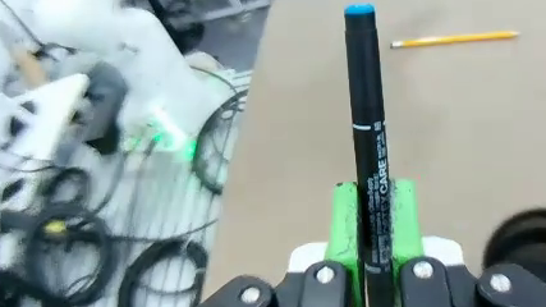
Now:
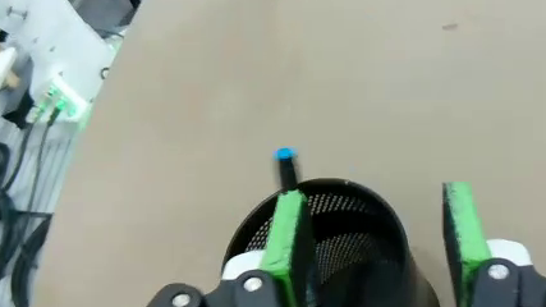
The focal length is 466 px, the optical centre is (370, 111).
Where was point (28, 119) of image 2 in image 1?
[123, 147]
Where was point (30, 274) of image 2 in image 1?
[137, 295]
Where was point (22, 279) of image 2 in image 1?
[130, 300]
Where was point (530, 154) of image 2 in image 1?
out of view
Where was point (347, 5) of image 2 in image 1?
[468, 72]
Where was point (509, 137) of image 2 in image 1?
out of view
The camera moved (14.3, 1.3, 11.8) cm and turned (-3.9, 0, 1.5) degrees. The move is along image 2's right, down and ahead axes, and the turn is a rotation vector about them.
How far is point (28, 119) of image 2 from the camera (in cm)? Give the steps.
In image 1: (123, 147)
Lens distortion: too large to triangulate
Estimated depth ≈ 64.8 cm
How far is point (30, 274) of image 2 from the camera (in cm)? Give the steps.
In image 1: (137, 295)
Lens distortion: too large to triangulate
Estimated depth ≈ 51.4 cm
